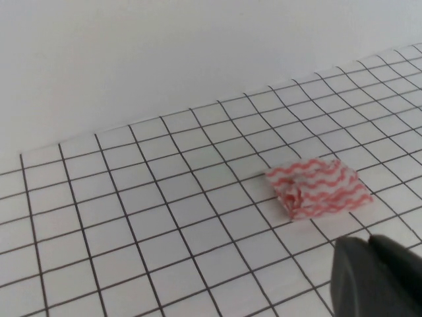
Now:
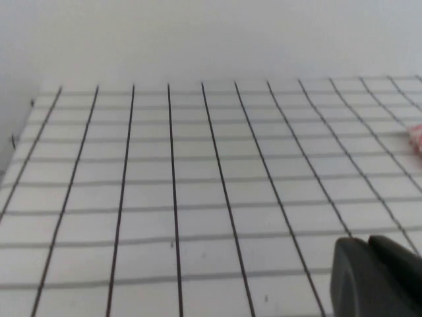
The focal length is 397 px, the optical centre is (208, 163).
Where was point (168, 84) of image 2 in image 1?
[21, 159]
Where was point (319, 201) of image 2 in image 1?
[196, 290]
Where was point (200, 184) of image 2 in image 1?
[74, 303]
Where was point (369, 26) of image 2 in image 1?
[219, 63]
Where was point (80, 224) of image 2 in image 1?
out of view
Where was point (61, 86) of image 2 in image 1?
out of view
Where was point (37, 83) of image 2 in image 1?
out of view
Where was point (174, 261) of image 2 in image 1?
out of view
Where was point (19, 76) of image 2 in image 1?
out of view
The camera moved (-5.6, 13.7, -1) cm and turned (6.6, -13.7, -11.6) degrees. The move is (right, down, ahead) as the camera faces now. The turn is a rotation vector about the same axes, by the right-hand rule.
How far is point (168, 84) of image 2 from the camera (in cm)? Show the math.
Same point in image 1: (21, 159)
Lens distortion: small
Without the rotation = (21, 159) rotated by (-6.6, 13.7, 11.6) degrees = (126, 178)
Parallax in y = 178 - 84 = 94 px
Pixels from centre = 178 - 163 = 15 px
Depth = (focal length × move down - pixels from centre × move ahead) / parallax = (397 × 13.7 - 15 × (-1)) / 94 = (5438.9 - (-15)) / 94 = 5453.9 / 94 = 58.0 cm
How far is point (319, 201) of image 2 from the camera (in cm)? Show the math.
Same point in image 1: (196, 290)
Lens distortion: small
Without the rotation = (196, 290) rotated by (-6.6, 13.7, 11.6) degrees = (261, 349)
Parallax in y = 349 - 201 = 148 px
Pixels from centre = 349 - 163 = 186 px
Depth = (focal length × move down - pixels from centre × move ahead) / parallax = (397 × 13.7 - 186 × (-1)) / 148 = (5438.9 - (-186)) / 148 = 5624.9 / 148 = 38.0 cm
